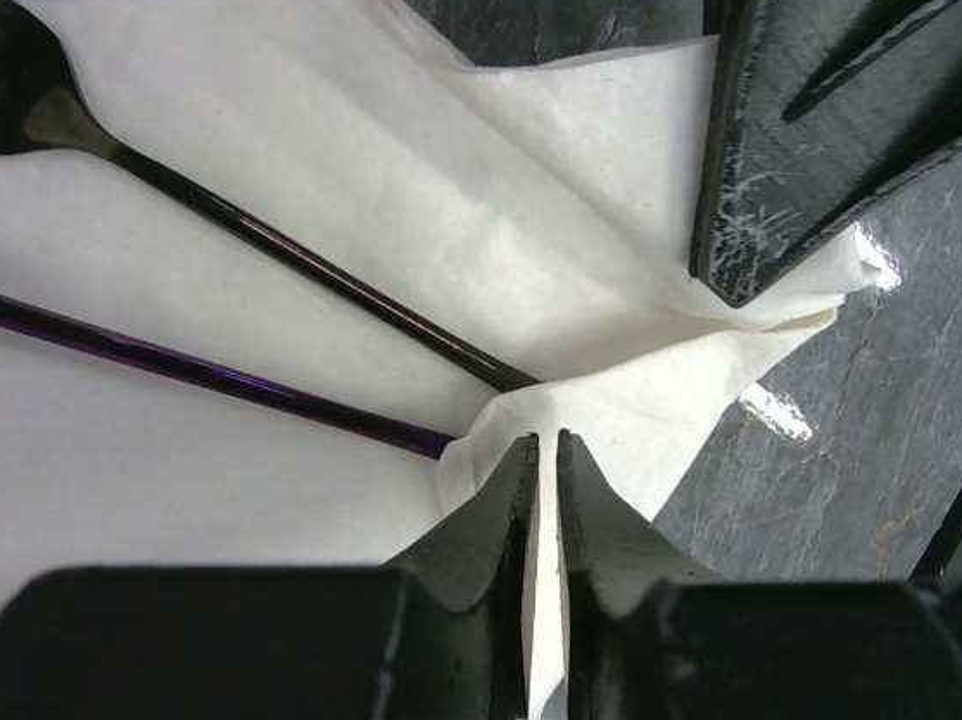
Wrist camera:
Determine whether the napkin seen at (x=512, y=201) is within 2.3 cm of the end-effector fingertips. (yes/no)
no
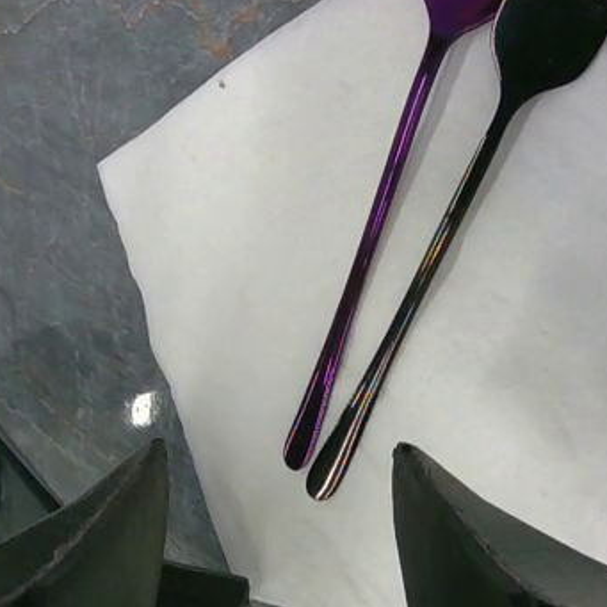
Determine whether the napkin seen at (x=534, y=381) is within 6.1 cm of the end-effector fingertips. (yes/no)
no
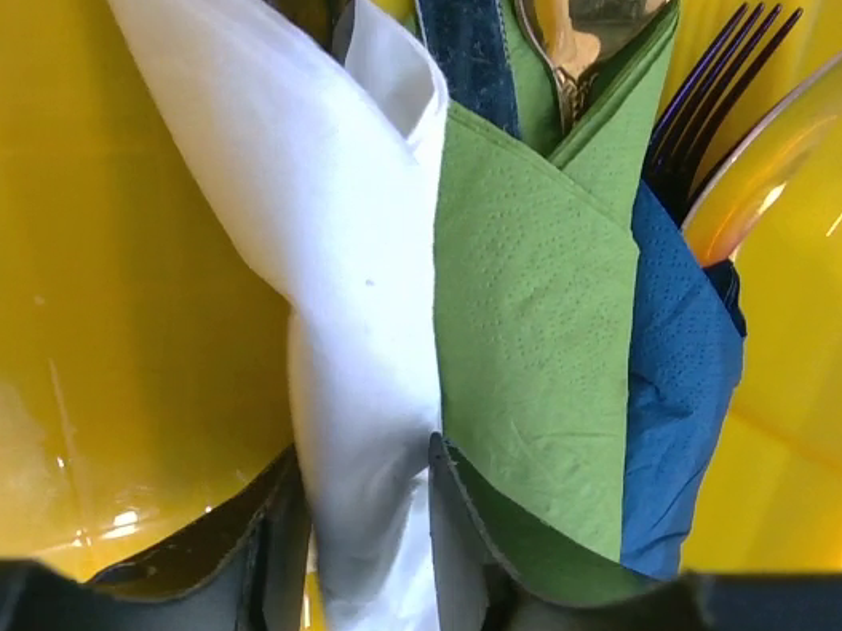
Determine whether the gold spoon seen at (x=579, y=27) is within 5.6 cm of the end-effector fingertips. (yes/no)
no
